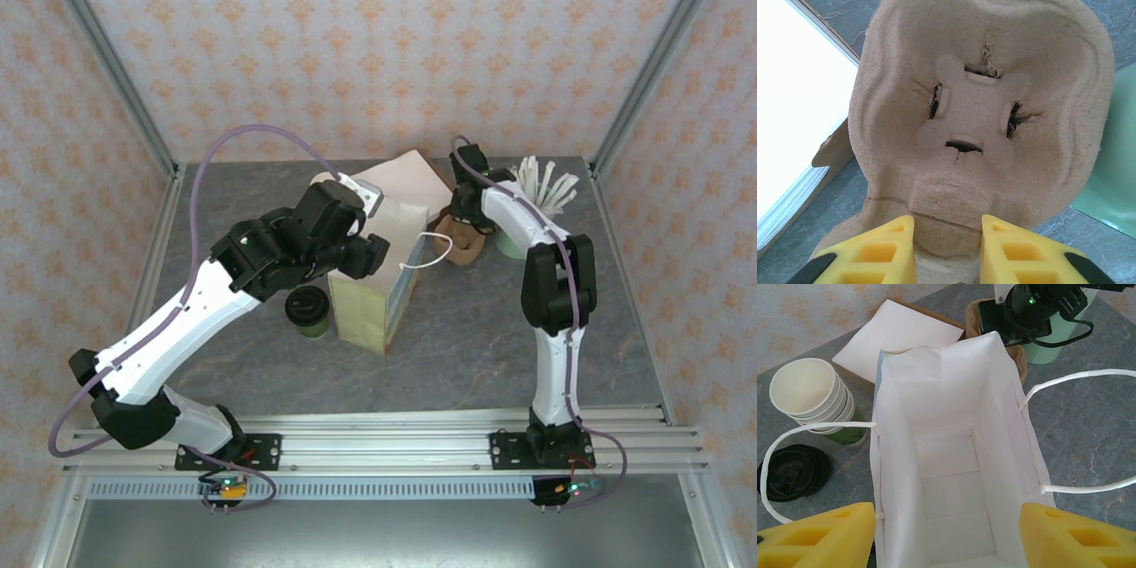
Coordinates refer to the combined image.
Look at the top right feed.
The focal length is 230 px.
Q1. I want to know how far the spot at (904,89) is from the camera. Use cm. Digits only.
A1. 10.2

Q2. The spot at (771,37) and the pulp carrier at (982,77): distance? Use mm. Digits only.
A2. 126

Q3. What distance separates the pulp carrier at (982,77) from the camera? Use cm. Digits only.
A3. 12.9

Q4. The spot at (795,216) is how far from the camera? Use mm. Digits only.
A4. 167

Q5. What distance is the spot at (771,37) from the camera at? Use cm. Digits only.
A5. 13.5

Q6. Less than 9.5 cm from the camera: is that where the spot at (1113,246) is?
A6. no

